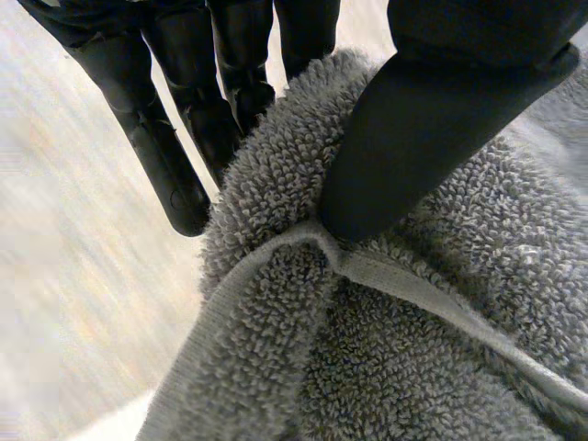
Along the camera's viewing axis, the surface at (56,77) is 47.5 cm out.
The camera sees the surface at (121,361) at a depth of 52.8 cm.
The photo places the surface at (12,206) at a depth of 46.8 cm.
